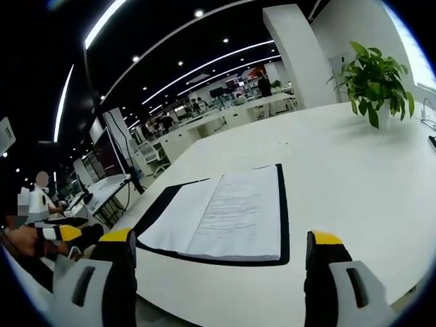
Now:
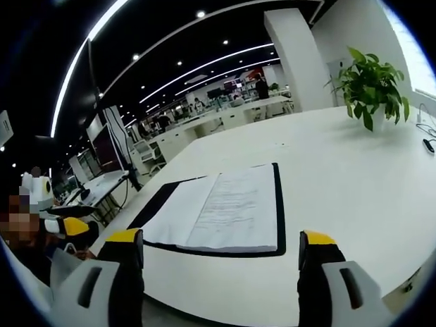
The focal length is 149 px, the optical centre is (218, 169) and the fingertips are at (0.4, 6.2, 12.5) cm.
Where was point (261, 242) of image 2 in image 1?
[263, 251]
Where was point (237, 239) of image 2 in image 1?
[238, 247]
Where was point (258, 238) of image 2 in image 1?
[260, 246]
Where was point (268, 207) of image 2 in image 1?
[271, 212]
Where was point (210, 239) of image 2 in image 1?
[212, 247]
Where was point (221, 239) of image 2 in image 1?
[222, 246]
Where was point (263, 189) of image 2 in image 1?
[266, 193]
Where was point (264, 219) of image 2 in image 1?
[267, 226]
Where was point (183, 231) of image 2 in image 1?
[184, 237]
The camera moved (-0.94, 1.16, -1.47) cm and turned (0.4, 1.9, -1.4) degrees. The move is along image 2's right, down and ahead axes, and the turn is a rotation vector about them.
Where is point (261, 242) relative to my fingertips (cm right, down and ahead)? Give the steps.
Match in image 1: (263, 251)
Lens distortion: too large to triangulate
Depth ≈ 22.5 cm
Right of the camera ≈ 7.3 cm
Down from the camera ≈ 12.5 cm
Offset = (right, down, depth) - fingertips = (7.3, 12.5, 22.5) - (0.4, 6.2, 12.5) = (6.9, 6.3, 10.0) cm
Would the fingertips close on that exact spot? no
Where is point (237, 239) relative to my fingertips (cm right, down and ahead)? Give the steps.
Match in image 1: (238, 247)
Lens distortion: too large to triangulate
Depth ≈ 25.2 cm
Right of the camera ≈ 3.4 cm
Down from the camera ≈ 12.8 cm
Offset = (right, down, depth) - fingertips = (3.4, 12.8, 25.2) - (0.4, 6.2, 12.5) = (3.0, 6.6, 12.7) cm
Would the fingertips close on that exact spot? no
